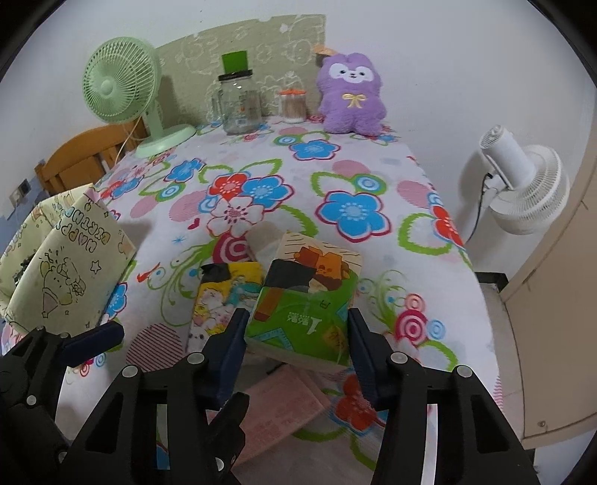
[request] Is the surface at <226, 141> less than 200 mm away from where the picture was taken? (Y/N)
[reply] N
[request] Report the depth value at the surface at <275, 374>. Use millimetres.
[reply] 132
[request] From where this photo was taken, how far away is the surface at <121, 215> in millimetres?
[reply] 277
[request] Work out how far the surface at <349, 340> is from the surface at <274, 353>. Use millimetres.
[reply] 37
